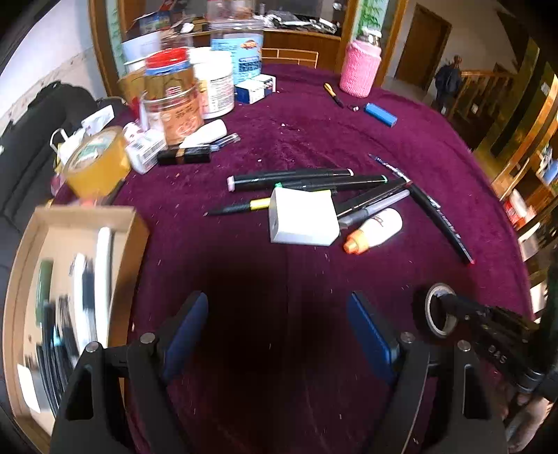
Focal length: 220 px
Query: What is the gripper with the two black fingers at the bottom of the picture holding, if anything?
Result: Nothing
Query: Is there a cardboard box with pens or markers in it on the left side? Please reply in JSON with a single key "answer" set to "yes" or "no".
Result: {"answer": "yes"}
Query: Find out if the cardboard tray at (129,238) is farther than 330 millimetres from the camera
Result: no
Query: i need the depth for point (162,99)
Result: 193 millimetres
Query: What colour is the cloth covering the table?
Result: Dark purple
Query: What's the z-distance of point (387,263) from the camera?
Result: 198 millimetres
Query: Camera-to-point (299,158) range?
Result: 263 millimetres
